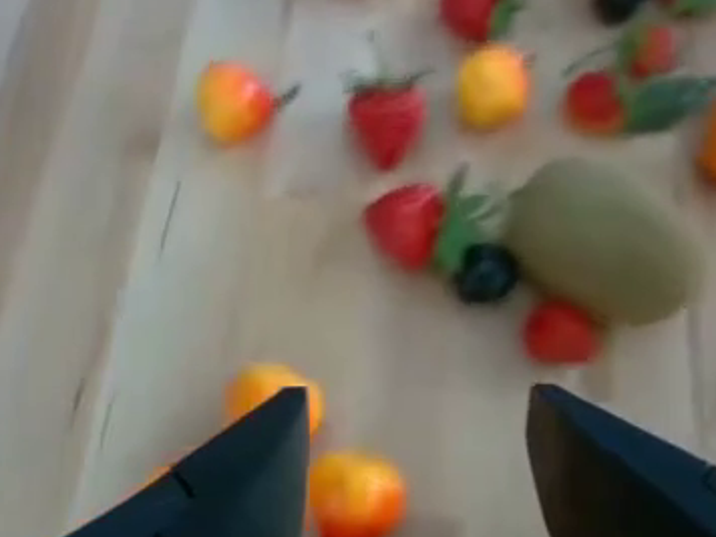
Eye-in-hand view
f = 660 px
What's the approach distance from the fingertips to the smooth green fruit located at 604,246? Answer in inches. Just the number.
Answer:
4.8
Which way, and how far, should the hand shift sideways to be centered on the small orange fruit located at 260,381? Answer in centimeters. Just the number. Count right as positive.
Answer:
-4.7
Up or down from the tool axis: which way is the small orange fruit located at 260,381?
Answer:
down
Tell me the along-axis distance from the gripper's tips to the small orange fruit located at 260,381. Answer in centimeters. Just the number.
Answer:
9.8
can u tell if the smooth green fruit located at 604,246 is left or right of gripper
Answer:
right
